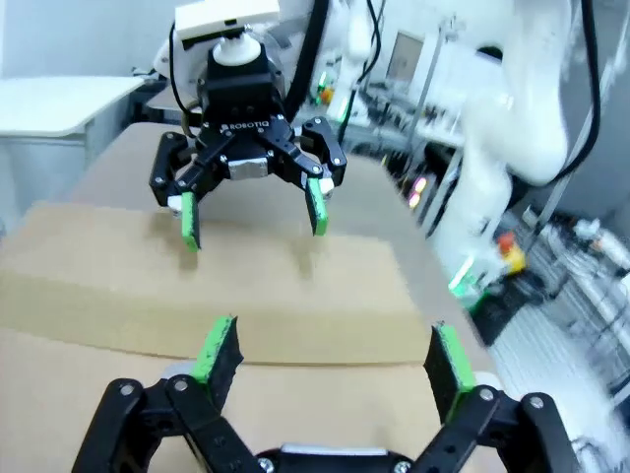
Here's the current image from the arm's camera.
Q: Camera distance of the spot at pixel [407, 424], in cm? Leave out the unit.
A: 19.1
Q: Can you estimate how far the spot at pixel [488, 351] is from the spot at pixel [577, 72], in cm? Leave out the unit.
A: 287.0
Q: Can you tell how far the spot at pixel [345, 138] is from the camera, in cm? Leave out the unit.
A: 162.9
